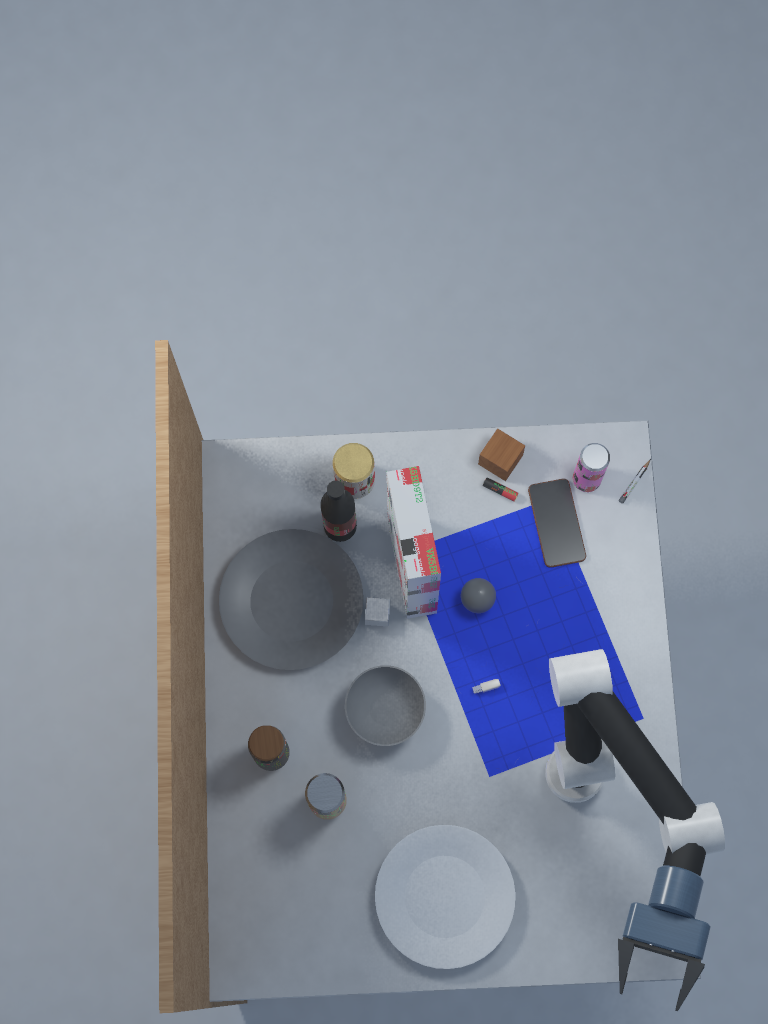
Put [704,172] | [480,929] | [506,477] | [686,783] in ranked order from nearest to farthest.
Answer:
1. [480,929]
2. [506,477]
3. [686,783]
4. [704,172]

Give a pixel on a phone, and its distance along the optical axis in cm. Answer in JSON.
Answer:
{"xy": [557, 523], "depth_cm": 296.4}

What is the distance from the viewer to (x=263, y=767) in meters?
2.816

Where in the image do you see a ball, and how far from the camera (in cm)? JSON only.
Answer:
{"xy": [478, 595], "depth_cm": 287.3}

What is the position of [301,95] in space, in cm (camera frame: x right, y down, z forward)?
(-20.3, -102.5, 402.9)

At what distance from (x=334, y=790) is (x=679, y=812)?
22.49 inches

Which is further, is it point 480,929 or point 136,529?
point 136,529

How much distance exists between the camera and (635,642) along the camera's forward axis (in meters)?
2.911

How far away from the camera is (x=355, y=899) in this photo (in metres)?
2.791

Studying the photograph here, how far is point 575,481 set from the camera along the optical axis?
116.90 inches

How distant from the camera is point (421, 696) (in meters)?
2.844

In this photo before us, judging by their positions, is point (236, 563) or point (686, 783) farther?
point (686, 783)

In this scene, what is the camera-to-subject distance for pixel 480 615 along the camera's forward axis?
9.601 feet

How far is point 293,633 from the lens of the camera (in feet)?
9.568

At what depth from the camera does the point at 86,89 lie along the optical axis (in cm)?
403.8

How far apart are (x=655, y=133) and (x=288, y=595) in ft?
5.646

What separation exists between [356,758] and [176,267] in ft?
4.997

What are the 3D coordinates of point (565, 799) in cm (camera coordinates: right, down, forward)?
(31.2, 49.4, 281.4)

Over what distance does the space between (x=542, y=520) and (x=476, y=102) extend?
57.81 inches
